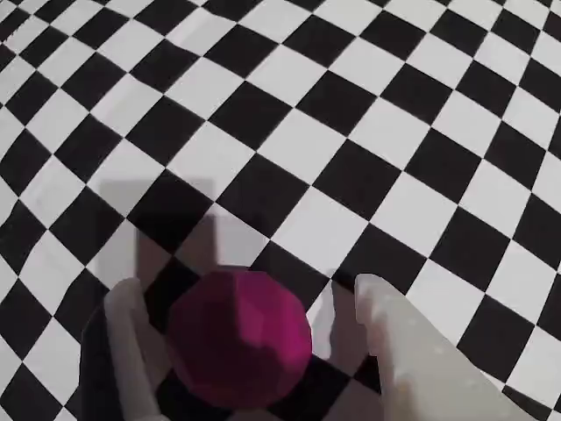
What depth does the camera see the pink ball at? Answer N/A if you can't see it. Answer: 9.3 cm from the camera.
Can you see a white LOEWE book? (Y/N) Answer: N
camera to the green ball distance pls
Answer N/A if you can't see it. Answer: N/A
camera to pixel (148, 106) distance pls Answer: The camera is 15.1 cm from pixel (148, 106).
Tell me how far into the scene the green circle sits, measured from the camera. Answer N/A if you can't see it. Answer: N/A
